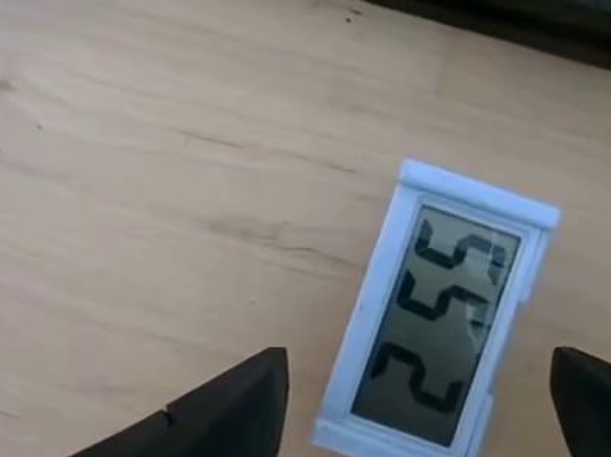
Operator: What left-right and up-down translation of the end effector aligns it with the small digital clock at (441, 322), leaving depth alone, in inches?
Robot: Right by 0.1 in, then up by 0.5 in.
